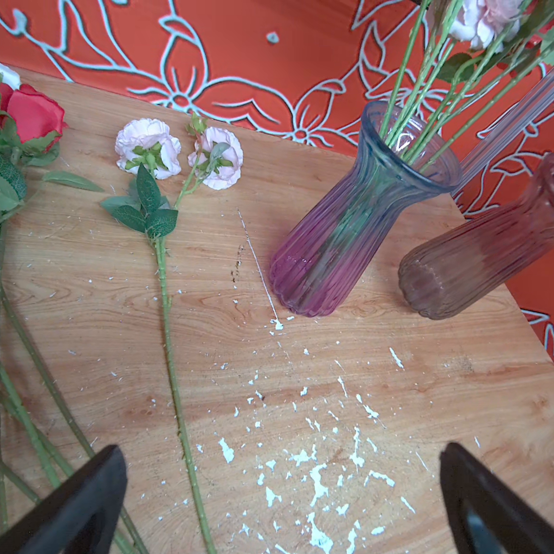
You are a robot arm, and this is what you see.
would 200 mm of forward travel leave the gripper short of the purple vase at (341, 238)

yes

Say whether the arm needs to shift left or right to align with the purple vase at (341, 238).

right

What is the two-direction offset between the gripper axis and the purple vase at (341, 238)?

64 mm to the right; 26 mm down

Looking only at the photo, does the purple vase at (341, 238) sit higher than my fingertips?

yes

